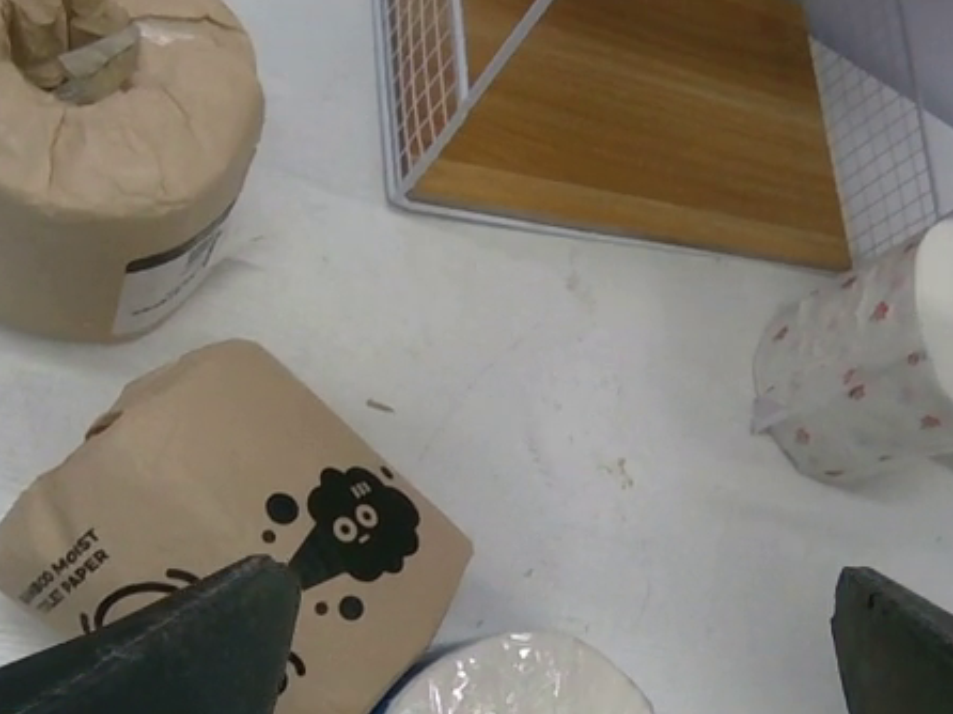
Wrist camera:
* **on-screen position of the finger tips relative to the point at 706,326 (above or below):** Below.
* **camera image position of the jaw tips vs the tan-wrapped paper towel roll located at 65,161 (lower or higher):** Lower.
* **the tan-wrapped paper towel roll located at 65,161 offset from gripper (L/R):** Left 0.14 m.
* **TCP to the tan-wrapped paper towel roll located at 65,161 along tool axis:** 0.14 m.
